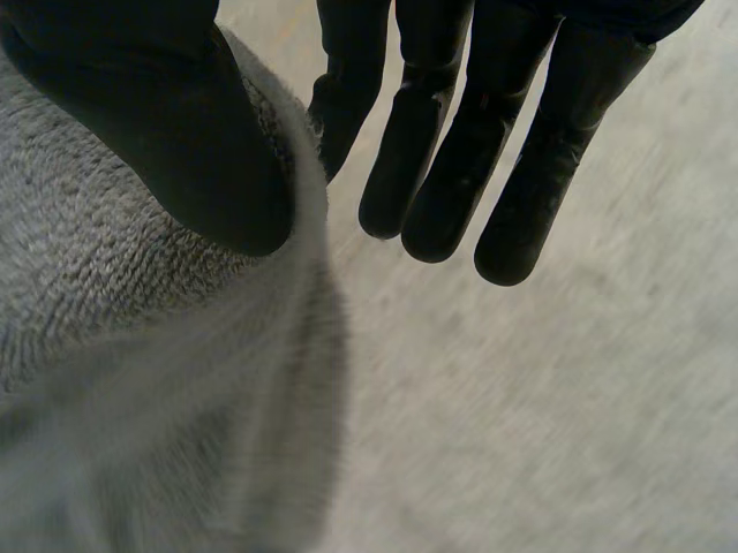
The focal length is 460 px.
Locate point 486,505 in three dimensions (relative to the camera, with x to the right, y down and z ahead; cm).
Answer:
(15.7, 30.3, 58.7)

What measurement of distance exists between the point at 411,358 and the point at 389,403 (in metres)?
0.071

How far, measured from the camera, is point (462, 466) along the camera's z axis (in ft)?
1.977

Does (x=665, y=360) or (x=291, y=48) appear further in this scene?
(x=291, y=48)

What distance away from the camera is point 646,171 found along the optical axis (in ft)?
1.989

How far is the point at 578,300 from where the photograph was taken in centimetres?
60.1

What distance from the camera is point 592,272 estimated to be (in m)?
0.602

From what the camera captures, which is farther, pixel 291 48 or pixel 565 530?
pixel 291 48

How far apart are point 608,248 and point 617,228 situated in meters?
0.029

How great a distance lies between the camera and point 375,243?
68.9 centimetres

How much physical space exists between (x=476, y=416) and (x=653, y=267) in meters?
0.300

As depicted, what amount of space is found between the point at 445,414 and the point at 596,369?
0.204m

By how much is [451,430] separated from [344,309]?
22.8cm

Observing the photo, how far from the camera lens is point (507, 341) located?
61.5cm

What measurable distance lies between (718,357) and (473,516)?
0.363 meters

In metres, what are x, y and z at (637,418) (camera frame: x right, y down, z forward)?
(0.338, 0.182, 0.559)

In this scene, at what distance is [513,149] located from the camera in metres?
0.658

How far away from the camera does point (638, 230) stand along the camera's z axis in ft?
1.956

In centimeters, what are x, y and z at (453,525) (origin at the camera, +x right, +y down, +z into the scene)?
(11.7, 33.3, 59.3)

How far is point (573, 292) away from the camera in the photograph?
604mm
